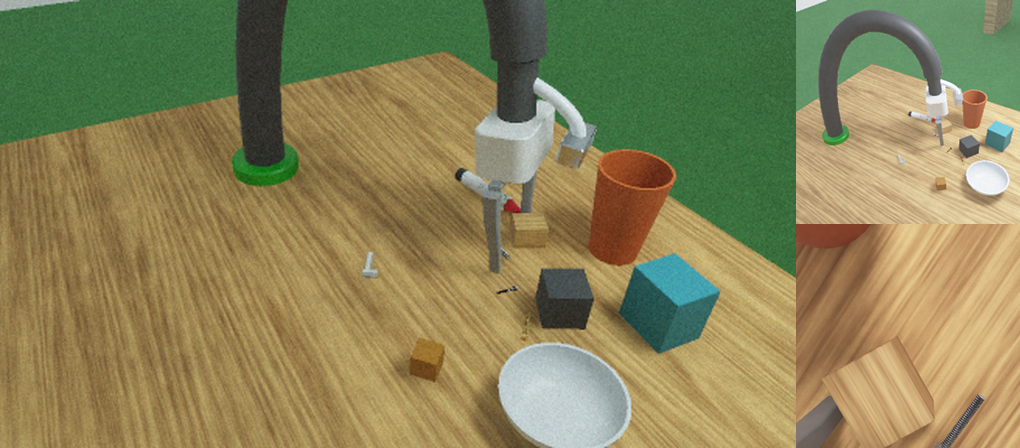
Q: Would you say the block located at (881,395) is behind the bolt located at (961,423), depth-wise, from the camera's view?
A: No
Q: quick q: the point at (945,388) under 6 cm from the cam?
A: No
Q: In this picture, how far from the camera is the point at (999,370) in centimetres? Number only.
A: 13.8
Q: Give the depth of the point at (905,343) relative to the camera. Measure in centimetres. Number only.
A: 14.0
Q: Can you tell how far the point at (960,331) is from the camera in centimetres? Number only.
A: 13.8
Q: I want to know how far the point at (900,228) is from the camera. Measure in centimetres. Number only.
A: 13.6
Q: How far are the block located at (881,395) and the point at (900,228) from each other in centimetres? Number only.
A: 8.2
